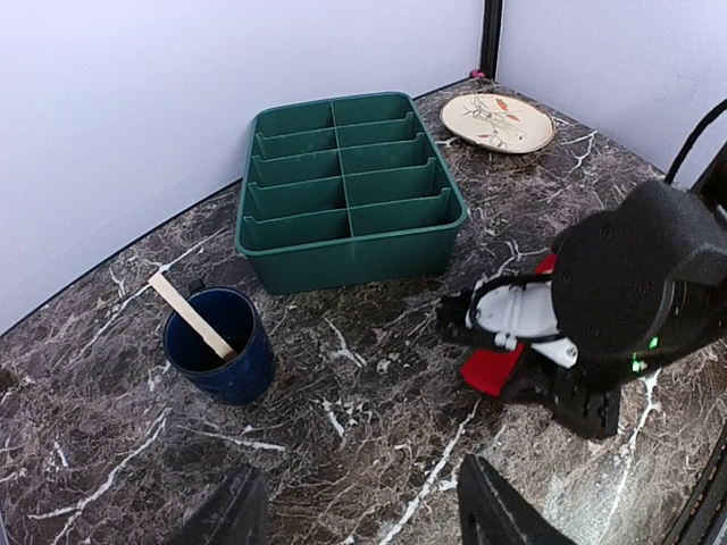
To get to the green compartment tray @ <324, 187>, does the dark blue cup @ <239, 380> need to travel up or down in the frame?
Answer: Up
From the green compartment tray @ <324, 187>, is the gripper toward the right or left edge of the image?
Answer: Right
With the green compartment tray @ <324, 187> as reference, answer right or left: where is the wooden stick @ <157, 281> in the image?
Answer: Left
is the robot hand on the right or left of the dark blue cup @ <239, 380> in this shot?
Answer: Right
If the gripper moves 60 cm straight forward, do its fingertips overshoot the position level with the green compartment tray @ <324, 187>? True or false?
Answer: True
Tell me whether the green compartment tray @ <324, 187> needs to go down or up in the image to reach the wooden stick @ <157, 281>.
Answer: Down
